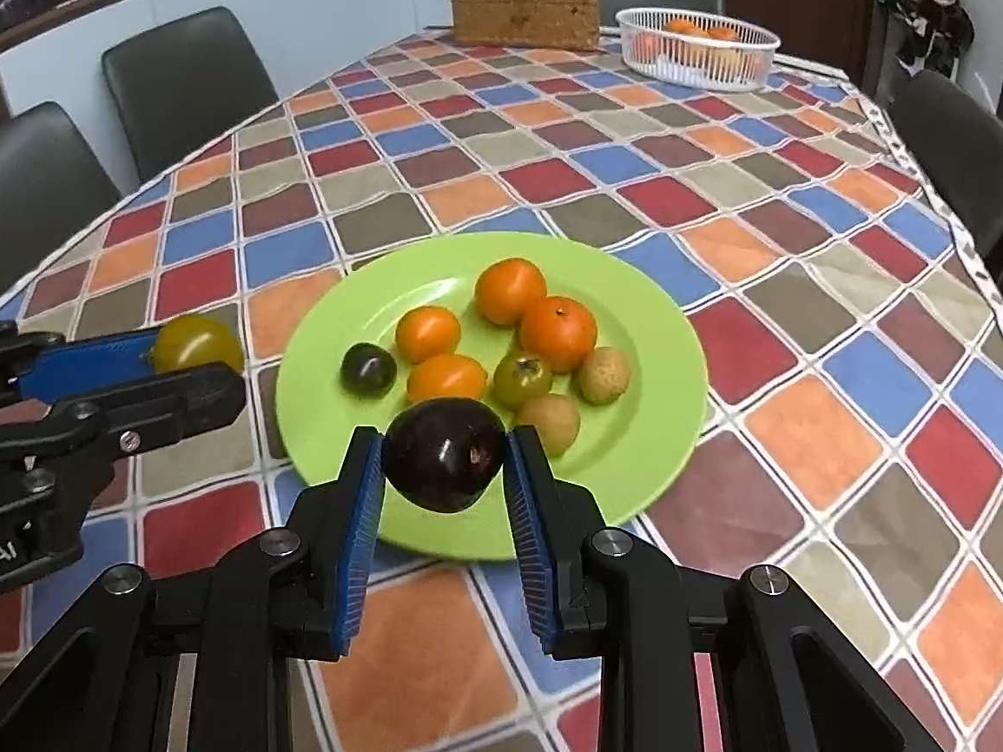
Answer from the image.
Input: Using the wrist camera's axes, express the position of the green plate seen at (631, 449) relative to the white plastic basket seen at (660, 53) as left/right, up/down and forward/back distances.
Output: Left by 22.8cm, down by 42.0cm, back by 44.8cm.
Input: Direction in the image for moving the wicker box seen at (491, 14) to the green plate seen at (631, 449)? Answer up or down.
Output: Down.
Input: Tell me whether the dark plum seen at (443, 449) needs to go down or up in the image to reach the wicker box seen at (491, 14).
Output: Up.
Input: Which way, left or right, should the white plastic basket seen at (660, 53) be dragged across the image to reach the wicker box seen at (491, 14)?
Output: Left.
